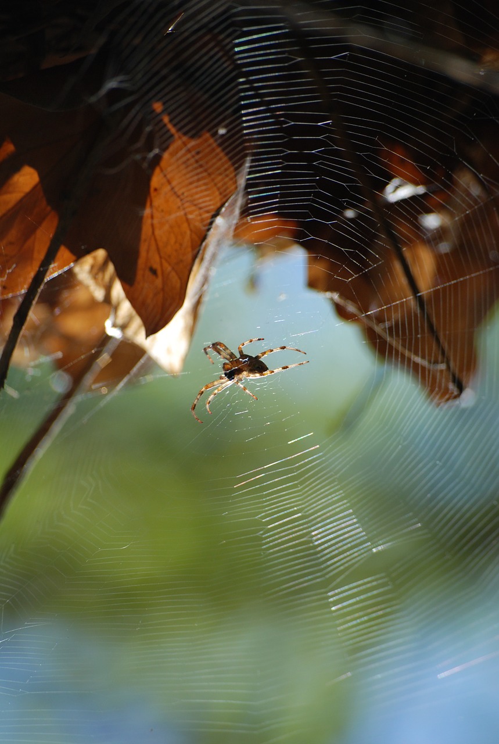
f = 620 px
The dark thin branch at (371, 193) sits 145 millimeters from the camera.
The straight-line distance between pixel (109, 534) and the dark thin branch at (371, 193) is 139 millimeters.
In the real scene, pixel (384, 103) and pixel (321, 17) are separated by 25 millimeters, point to point.
